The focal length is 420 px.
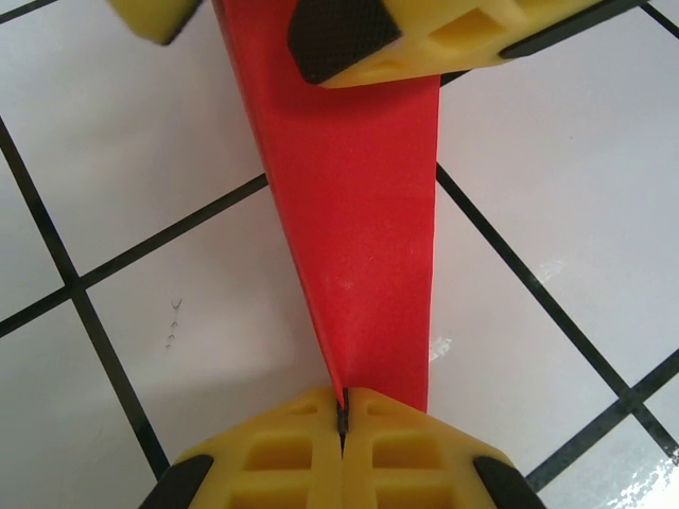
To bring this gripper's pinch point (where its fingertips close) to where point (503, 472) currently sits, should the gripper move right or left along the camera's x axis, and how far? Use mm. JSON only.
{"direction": "right", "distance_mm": 22}

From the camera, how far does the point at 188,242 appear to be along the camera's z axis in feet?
0.368

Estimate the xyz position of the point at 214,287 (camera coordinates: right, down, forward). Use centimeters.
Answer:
(-3.2, 0.8, 10.8)

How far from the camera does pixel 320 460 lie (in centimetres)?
6.3

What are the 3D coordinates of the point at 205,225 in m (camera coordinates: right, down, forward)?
(-0.036, -0.009, 0.114)

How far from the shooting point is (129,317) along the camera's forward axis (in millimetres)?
105

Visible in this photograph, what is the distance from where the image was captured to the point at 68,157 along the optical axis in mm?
121

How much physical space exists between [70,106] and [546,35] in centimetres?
13.0

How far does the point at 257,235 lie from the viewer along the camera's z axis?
11.3 cm

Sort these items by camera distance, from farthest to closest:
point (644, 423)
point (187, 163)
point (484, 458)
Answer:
point (187, 163), point (644, 423), point (484, 458)

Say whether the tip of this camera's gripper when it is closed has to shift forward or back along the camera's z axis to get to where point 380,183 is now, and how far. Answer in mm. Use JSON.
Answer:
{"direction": "forward", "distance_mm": 20}

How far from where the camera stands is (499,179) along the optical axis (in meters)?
0.119

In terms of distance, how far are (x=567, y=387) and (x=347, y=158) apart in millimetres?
79

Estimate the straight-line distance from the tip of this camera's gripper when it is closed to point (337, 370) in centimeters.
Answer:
0.9

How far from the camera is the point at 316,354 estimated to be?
0.337 feet

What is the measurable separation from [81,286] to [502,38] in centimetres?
11.1

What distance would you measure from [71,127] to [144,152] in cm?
2.5

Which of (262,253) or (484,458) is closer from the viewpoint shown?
(484,458)

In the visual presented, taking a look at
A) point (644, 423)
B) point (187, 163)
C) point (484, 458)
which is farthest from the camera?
point (187, 163)

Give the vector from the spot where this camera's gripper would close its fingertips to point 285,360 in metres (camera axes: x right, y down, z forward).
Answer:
(-0.014, -0.009, 0.009)

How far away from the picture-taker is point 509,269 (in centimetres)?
11.0

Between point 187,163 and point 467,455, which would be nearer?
point 467,455

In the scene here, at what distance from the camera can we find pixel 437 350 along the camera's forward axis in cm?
10.3

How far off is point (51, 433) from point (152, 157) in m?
0.075

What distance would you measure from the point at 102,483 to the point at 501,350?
98 mm

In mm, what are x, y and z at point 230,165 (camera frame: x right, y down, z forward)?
(-31, -26, 120)

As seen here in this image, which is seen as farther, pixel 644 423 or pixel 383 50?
pixel 644 423
